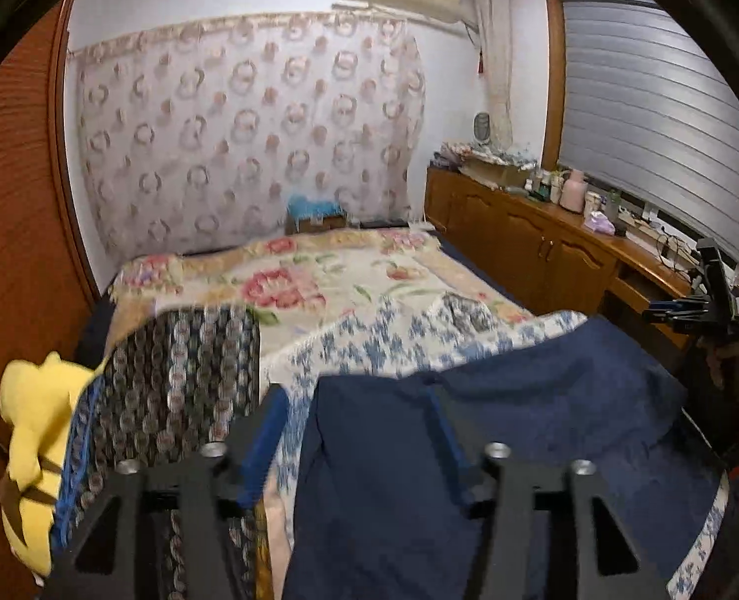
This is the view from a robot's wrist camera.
(1) the camera and point (420, 208) less than 0.9m apart? Return JSON.
Solution: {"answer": false}
(2) Estimate how far from the lens point (171, 196) is. [m] Roughly is fine. Return JSON.
Solution: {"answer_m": 1.5}
(3) is point (246, 498) more distant from the lens than point (181, 112)
Return JSON.
Solution: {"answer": false}
(4) which one is more distant point (444, 481) or point (408, 130)
Return JSON.
Solution: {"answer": "point (408, 130)"}
(5) Guess how far point (465, 306) is from the lens. [m] Roughly is fine. Return JSON.
Solution: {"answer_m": 0.9}
(6) distance from point (420, 208) to point (171, 196)? [m] Roughly is fine. Return JSON.
Solution: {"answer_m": 1.7}
(7) For the log: distance between point (246, 498) and point (444, 481)? [m] Roughly is fine. Return JSON.
Solution: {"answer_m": 0.2}
